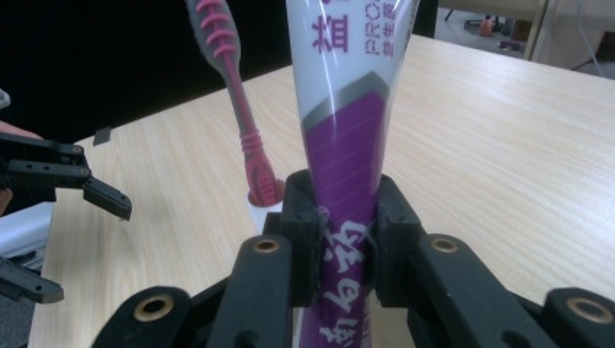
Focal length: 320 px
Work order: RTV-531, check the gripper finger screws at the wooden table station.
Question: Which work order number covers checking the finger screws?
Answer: The work order number is RTV-531.

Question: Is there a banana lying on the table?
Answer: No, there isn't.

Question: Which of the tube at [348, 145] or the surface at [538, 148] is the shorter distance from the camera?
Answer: the tube at [348, 145]

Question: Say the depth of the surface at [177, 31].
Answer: about 49.7cm

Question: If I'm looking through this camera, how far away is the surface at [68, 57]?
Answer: about 45.0cm

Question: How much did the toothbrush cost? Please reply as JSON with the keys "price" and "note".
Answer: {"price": null, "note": "The photo doesn't show what the toothbrush cost."}

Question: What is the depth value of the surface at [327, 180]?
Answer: about 8.2cm

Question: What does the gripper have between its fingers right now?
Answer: It is holding a purple and white tube that looks like toothpaste.

